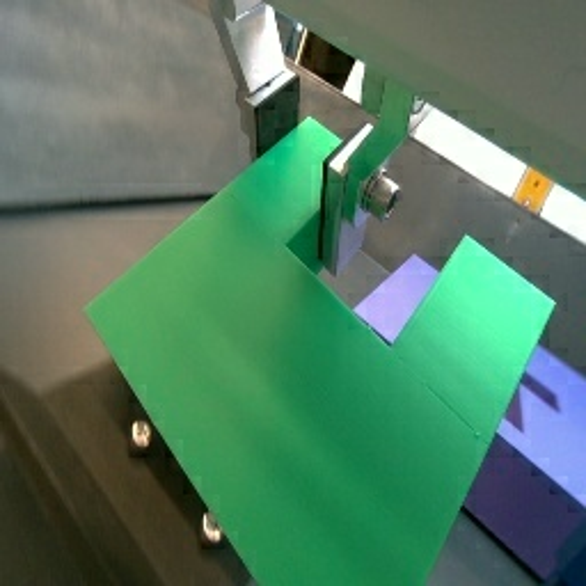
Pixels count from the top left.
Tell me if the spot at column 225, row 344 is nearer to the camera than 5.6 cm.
no
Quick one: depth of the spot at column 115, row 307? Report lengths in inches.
4.2
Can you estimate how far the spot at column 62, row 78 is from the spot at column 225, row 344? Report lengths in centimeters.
32.6
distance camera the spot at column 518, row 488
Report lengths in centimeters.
23.1
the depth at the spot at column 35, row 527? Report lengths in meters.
0.143
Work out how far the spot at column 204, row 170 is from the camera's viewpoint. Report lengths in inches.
17.8
